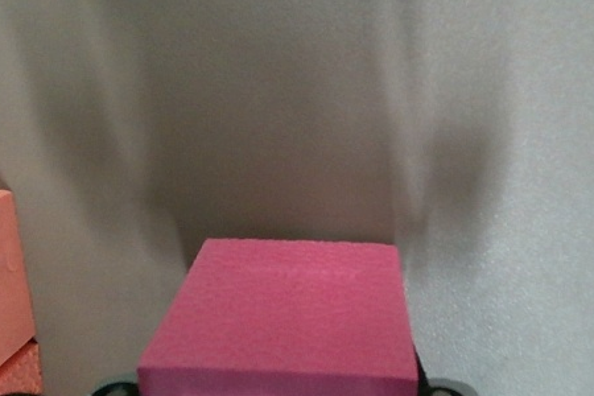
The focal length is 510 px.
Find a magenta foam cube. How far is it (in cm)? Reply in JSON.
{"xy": [277, 367], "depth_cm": 10.6}
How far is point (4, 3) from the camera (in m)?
0.15
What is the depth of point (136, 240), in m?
0.17
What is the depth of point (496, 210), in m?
0.15
